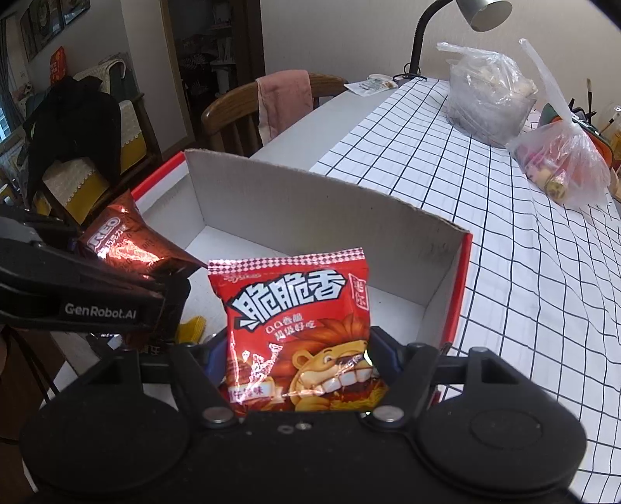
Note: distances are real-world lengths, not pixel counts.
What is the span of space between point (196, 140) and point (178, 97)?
40.9cm

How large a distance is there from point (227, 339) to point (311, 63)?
1129 millimetres

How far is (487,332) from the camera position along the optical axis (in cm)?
24.8

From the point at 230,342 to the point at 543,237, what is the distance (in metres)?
0.442

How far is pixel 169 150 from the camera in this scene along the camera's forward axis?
1.820 m

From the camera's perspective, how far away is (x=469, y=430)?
0.046 metres

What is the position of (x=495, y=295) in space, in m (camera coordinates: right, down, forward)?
(0.214, 0.036, 0.274)

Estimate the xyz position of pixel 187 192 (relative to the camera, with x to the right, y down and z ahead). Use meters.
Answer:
(-0.130, -0.079, 0.294)

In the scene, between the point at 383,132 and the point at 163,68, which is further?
the point at 163,68

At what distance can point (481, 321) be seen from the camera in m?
0.256

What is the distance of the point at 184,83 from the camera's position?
8.247ft

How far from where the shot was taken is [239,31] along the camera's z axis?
1.901 metres

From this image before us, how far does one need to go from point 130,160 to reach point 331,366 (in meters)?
1.857

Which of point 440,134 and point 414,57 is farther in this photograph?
point 414,57

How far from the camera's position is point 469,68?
44.2 cm

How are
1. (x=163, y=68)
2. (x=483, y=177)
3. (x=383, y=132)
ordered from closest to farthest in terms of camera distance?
(x=483, y=177)
(x=383, y=132)
(x=163, y=68)

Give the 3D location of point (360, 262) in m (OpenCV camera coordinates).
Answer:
(0.032, -0.001, 0.164)

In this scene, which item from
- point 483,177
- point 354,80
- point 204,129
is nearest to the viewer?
point 483,177

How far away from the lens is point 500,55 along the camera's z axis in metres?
0.401

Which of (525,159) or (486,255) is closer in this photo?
(486,255)

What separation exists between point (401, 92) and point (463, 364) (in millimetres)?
738

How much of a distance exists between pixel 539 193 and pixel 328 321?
0.531 meters

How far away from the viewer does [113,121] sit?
1.201 m
